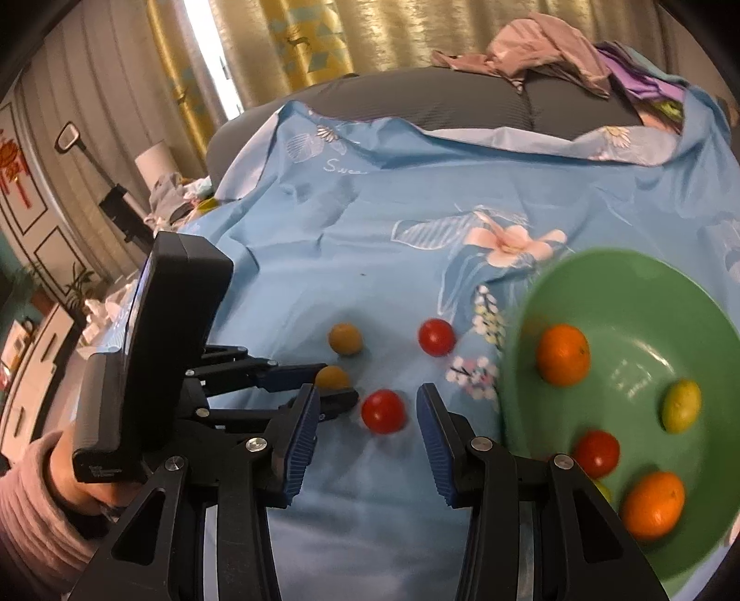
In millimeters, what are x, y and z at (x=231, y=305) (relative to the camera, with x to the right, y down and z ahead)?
(-160, -13, 307)

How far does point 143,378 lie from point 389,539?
13.5 cm

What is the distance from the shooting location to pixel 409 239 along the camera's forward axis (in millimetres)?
287

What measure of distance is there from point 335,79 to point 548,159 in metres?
0.489

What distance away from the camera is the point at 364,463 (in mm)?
167

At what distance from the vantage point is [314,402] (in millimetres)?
110

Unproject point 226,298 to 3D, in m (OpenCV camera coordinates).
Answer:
(-0.164, -0.021, 0.302)

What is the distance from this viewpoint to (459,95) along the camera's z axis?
40.0 cm

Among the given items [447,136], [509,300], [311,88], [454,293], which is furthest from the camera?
[311,88]

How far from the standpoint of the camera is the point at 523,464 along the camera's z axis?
6.9cm

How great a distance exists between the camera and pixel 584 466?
0.109m

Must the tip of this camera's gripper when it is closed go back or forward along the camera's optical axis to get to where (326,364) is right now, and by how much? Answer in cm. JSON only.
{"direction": "forward", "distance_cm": 8.3}

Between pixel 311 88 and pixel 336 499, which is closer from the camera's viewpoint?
pixel 336 499

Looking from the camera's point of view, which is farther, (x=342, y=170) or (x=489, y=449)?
(x=342, y=170)

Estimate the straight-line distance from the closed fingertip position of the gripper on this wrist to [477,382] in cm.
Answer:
7.0

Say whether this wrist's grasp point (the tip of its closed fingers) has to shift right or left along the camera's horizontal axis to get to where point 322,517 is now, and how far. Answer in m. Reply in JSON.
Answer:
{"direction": "left", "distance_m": 0.027}

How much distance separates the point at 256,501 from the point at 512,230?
1.027ft

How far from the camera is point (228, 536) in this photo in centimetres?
4.2

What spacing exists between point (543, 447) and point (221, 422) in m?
0.183

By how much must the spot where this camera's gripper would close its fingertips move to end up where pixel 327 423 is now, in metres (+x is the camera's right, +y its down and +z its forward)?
(-0.030, 0.040, 0.064)

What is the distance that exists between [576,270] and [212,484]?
21.0cm

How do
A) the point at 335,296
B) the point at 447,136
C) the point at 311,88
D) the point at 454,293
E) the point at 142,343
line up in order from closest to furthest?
the point at 142,343, the point at 454,293, the point at 335,296, the point at 447,136, the point at 311,88

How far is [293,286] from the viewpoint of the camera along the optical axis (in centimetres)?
31.0

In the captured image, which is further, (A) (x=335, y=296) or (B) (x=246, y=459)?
(A) (x=335, y=296)

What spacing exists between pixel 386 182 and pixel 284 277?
0.245 meters

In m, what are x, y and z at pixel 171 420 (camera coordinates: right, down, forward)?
(-0.076, 0.040, 0.085)

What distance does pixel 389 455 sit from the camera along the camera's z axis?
166 mm
